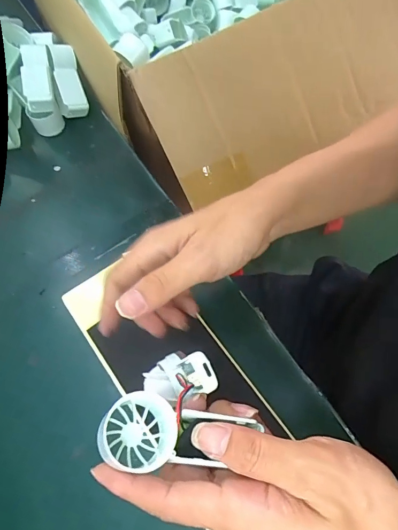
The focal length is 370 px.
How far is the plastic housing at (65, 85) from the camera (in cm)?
49.2
